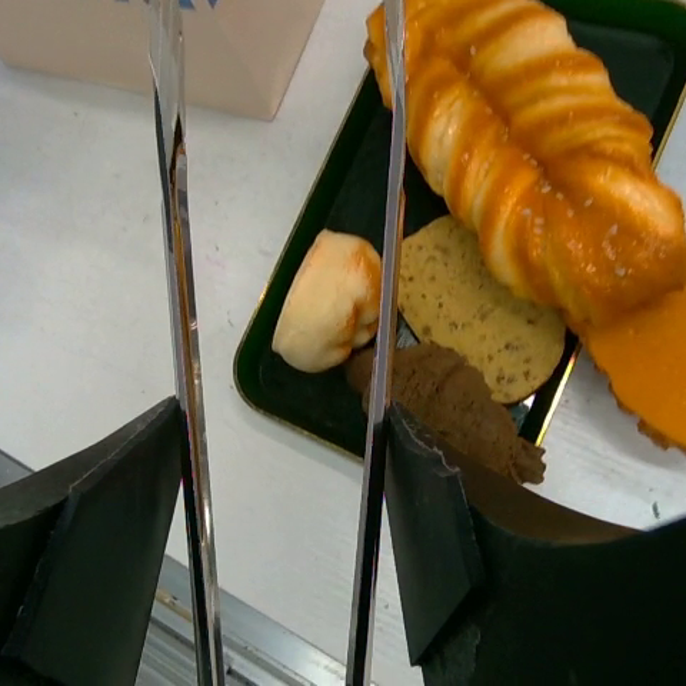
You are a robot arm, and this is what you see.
In a coordinate system for this image where y increases upward, would the long golden twist get a higher y value than the pale round roll?
yes
To push the long golden twist aside, should the gripper travel along the left or right part of the frame?
right
Sorting the long golden twist and the pale round roll by pixel row counted from the top, largest first, which ends up first in the list: the pale round roll or the long golden twist?
the pale round roll
Before grasping, the arm should get the orange slice at <678, 372> into the image centre. Should the camera yaw right or left?
right
If the long golden twist gets towed away from the middle of the image, which side goes first, left or right?
right
A gripper sweeps horizontally across the image from the right edge to the left edge. Which does it pass first, the orange slice at <678, 372> or the pale round roll?
the orange slice
